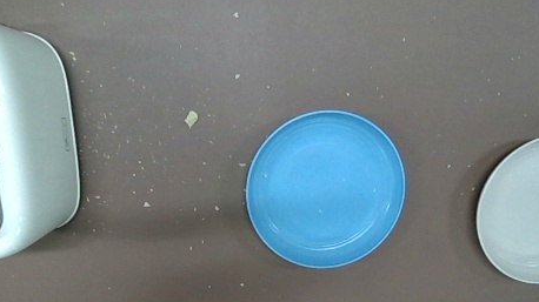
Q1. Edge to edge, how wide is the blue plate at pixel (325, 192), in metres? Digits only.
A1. 0.199

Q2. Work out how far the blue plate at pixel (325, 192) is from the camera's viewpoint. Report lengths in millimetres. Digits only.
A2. 585

